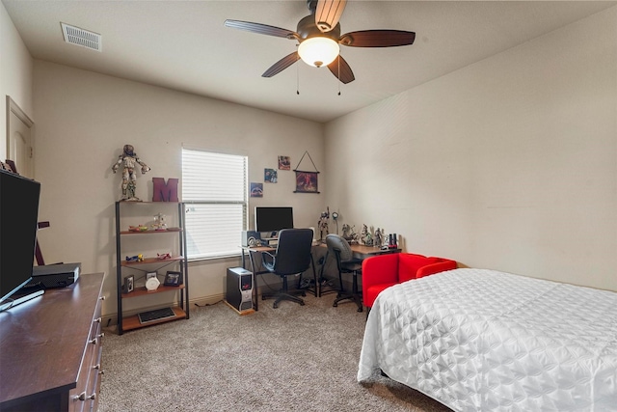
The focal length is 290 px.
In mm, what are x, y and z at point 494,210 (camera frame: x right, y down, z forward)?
(1794, 47, 2783)

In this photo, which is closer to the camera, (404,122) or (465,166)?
(465,166)

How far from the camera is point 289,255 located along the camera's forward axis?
353cm

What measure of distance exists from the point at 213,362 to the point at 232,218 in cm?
203

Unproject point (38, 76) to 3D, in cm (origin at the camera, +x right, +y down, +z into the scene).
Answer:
(-261, -125, 278)

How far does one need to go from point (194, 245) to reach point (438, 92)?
3462 mm

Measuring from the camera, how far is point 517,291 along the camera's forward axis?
2020 millimetres

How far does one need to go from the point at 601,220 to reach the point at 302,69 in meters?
2.88

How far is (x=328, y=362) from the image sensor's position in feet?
7.66

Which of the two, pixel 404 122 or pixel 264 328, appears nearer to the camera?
pixel 264 328

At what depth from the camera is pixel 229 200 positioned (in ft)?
13.1

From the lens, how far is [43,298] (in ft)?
4.75

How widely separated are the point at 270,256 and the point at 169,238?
125 centimetres

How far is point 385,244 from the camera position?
3.71 meters

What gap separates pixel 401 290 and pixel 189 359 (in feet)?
5.96

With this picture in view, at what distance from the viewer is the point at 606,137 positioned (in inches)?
84.8

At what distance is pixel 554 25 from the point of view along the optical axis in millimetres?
2326

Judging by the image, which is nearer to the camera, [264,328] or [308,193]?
[264,328]

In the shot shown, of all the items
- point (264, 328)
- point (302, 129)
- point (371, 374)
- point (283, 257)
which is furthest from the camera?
point (302, 129)

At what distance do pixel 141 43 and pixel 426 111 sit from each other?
2.97m

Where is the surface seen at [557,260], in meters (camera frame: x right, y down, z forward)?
(2.06, 0.45, 2.38)

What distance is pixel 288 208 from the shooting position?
14.1ft

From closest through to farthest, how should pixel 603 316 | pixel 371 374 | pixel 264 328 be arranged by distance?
pixel 603 316
pixel 371 374
pixel 264 328
